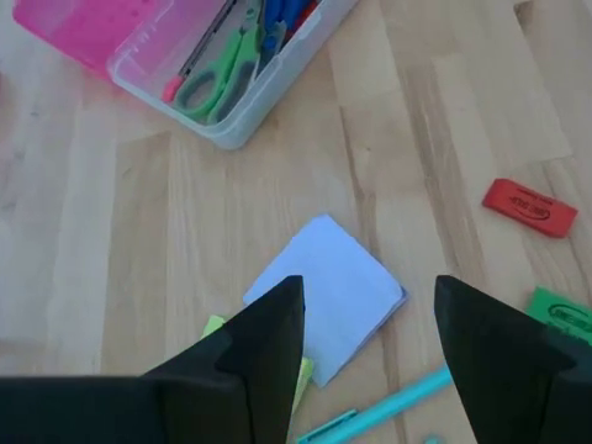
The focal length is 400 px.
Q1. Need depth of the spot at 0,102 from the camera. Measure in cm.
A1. Roughly 40.9 cm.

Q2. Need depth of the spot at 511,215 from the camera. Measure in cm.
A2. Roughly 22.5 cm.

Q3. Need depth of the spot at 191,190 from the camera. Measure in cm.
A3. Roughly 30.6 cm.

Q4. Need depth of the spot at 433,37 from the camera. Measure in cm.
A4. Roughly 29.2 cm.

